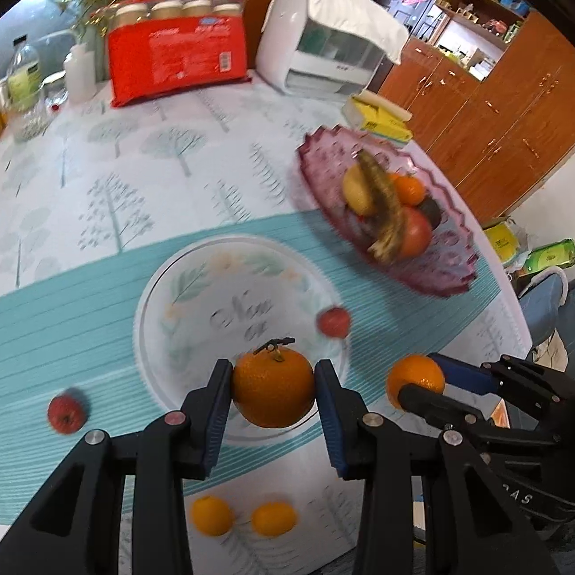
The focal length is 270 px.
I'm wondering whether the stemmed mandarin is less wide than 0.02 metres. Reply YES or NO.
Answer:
NO
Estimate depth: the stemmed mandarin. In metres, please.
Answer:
0.105 metres
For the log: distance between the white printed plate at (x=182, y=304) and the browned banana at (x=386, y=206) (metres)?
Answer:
0.231 metres
